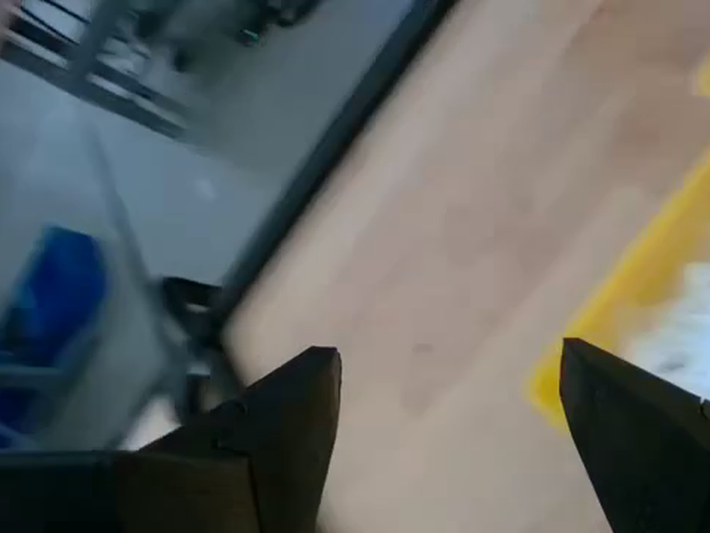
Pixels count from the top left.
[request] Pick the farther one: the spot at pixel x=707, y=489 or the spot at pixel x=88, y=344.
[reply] spot at pixel x=88, y=344
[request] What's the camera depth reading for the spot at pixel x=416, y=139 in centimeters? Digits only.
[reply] 37.7
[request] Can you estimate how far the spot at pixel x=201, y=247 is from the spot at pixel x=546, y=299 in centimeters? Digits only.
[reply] 209.7
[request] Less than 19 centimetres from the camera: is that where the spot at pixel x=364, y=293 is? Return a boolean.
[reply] False
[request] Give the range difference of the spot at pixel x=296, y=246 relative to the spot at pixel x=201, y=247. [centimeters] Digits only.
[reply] -177.3
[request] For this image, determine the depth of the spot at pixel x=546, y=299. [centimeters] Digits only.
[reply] 28.0
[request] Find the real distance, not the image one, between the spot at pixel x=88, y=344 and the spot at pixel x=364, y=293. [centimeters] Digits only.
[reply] 289.4
